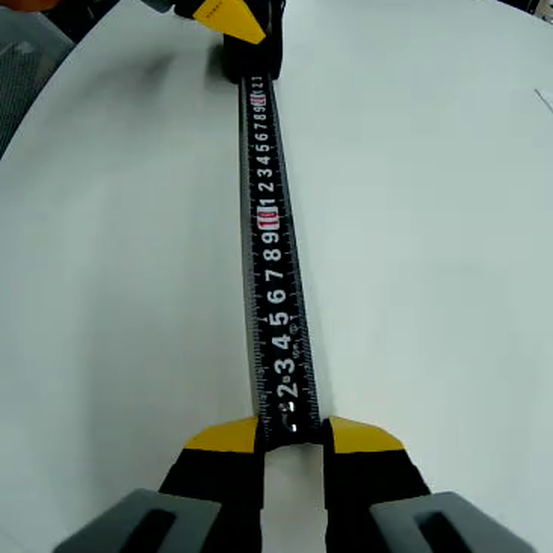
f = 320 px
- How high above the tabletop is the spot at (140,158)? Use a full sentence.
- Measured up from the tabletop, the spot at (140,158) is at 0 millimeters.
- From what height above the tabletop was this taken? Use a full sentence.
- The camera is 144 millimeters above the tabletop.
